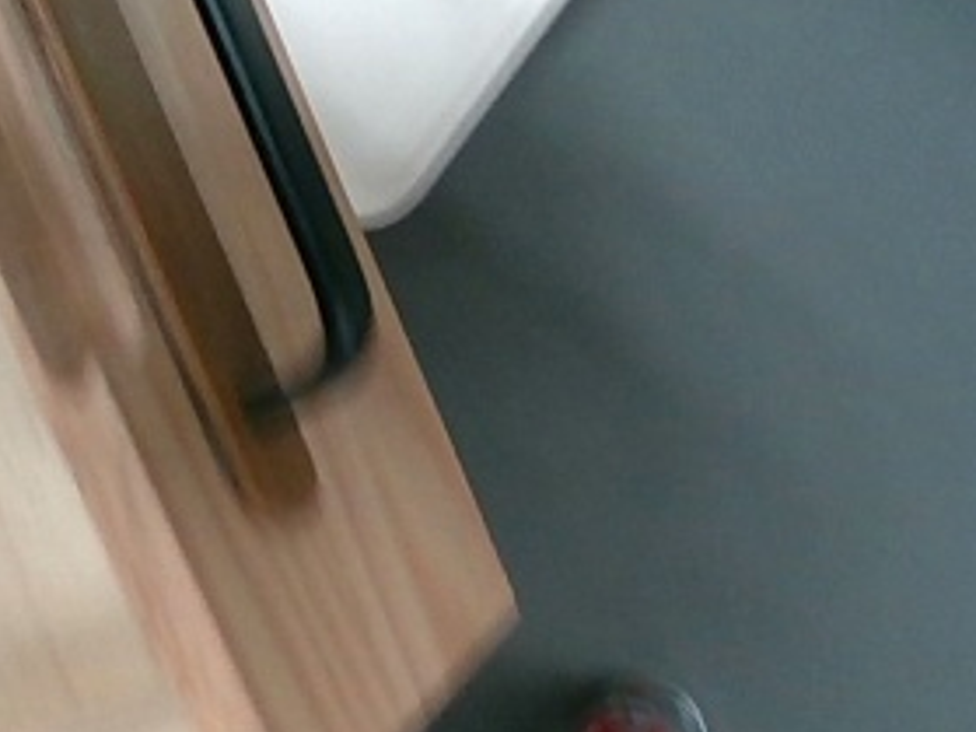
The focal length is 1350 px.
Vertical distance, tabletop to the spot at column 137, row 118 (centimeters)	28.3
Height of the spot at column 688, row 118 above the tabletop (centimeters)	0.0
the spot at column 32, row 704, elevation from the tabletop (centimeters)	22.8
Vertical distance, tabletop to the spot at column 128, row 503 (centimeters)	31.9
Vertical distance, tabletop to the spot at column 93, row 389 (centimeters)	31.8
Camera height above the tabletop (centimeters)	51.4
